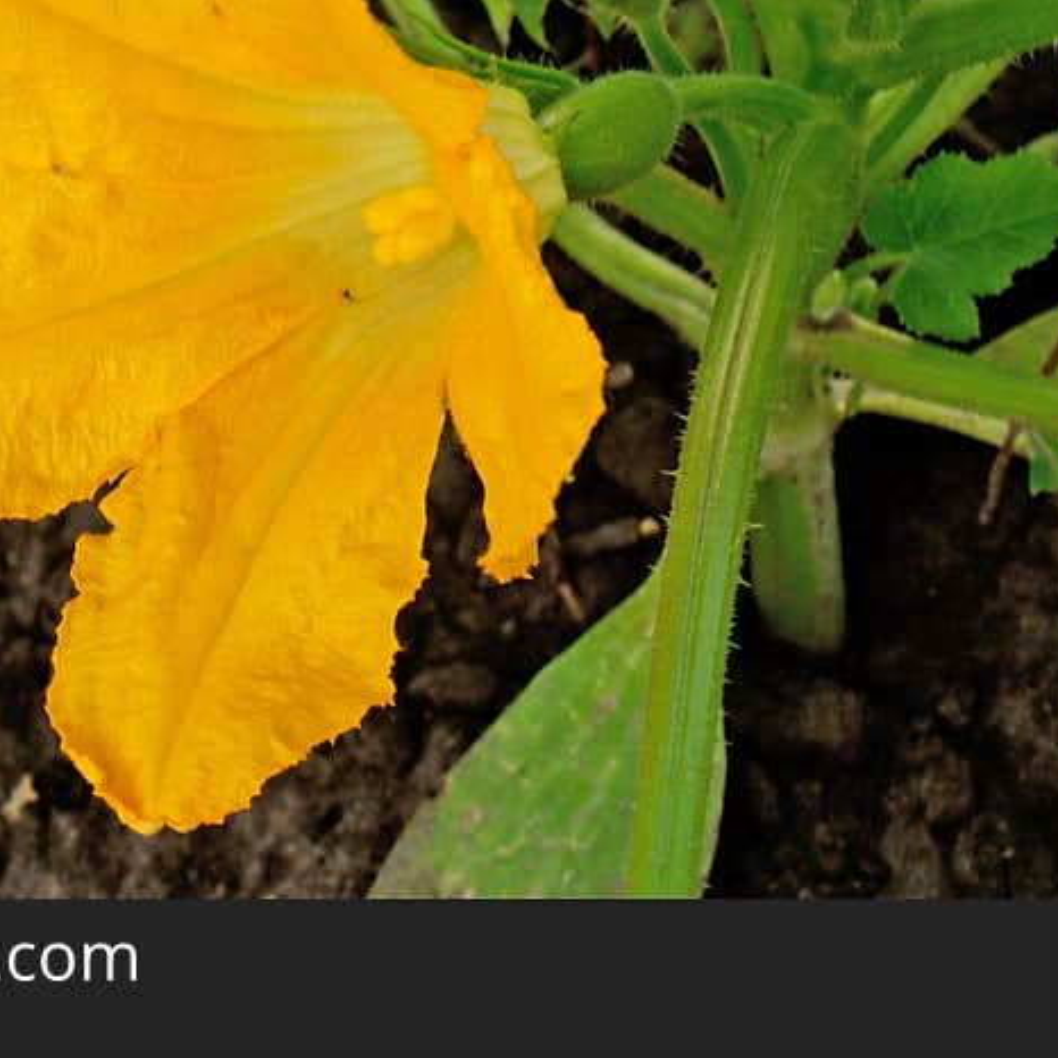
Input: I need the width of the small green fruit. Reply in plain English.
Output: Somewhere near 19 millimetres.
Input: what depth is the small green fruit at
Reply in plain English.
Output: The depth is 461 millimetres.
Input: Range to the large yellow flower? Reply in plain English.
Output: About 487 millimetres.
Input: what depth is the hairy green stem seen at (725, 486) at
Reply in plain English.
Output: 498 millimetres from the camera.
